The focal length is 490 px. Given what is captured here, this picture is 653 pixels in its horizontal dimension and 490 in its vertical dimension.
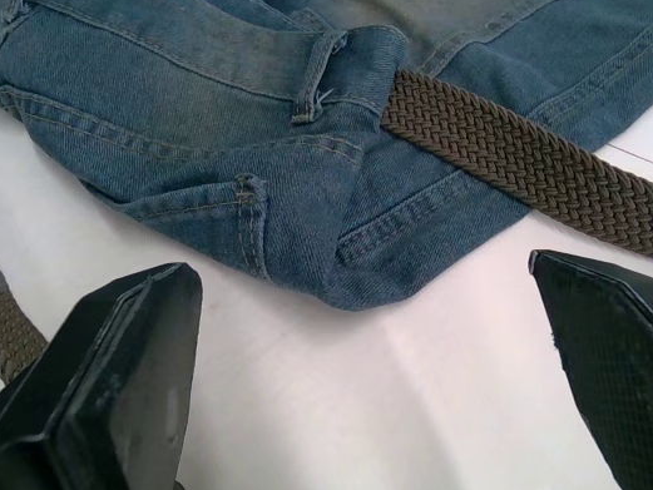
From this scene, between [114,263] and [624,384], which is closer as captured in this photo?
[624,384]

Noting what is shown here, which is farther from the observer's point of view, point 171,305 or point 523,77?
point 523,77

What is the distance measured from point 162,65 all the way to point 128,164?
5.1cm

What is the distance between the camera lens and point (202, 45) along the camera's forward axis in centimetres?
22.2

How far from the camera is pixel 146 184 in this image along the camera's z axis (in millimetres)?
194

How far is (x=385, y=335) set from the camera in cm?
18.2

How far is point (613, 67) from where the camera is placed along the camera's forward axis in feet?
0.798

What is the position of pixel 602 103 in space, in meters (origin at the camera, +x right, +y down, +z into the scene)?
(0.132, -0.068, 0.230)

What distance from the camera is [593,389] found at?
81mm

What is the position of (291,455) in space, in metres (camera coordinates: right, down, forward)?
(-0.012, 0.069, 0.163)

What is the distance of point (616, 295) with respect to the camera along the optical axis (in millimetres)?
72

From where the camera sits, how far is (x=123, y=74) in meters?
0.213

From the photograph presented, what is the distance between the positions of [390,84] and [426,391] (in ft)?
0.412

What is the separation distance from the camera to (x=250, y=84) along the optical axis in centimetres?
21.5

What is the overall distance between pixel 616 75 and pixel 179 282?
246 mm

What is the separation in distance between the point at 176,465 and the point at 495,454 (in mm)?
118

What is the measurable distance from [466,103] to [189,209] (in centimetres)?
12.4

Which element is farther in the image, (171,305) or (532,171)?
(532,171)

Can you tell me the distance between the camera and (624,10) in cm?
26.6

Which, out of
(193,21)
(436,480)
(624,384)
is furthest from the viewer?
(193,21)

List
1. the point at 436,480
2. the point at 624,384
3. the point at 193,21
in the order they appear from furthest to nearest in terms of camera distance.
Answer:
the point at 193,21 → the point at 436,480 → the point at 624,384

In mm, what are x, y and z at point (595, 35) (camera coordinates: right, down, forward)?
(144, -112, 255)

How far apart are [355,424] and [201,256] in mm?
85
